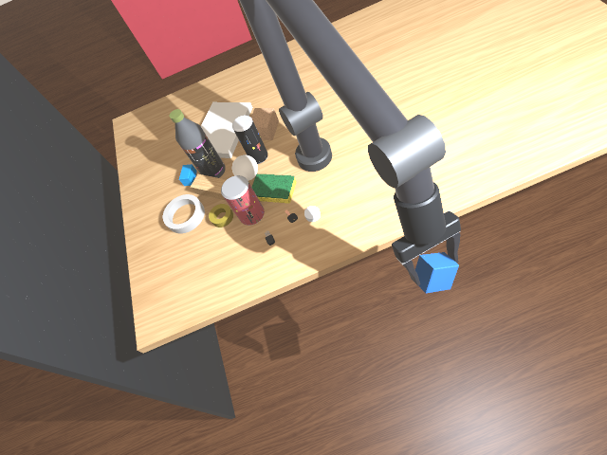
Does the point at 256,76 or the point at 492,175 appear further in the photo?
the point at 256,76

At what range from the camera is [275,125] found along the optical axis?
1.128 m

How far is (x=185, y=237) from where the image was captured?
101.9cm

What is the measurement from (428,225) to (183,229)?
2.112 feet

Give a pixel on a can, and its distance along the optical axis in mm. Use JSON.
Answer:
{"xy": [249, 138], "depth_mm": 1002}

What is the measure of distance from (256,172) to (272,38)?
35.2cm

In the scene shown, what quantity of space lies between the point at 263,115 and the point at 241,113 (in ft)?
0.340

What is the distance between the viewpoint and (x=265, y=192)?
998 mm

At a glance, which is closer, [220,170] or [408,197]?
[408,197]

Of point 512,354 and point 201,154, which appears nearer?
point 201,154

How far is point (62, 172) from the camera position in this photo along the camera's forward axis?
1138 millimetres

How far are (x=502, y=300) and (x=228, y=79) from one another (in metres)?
1.331

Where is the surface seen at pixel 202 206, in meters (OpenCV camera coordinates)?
(-0.261, -0.055, 1.044)

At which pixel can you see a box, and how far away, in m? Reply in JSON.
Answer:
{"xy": [266, 122], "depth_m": 1.084}

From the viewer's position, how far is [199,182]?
1.059 meters

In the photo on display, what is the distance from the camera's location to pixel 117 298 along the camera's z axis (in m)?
1.141

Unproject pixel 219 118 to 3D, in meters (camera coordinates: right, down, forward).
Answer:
(-0.246, -0.318, 1.183)

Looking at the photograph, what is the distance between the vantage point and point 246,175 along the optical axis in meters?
1.022

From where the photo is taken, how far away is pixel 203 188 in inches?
41.17
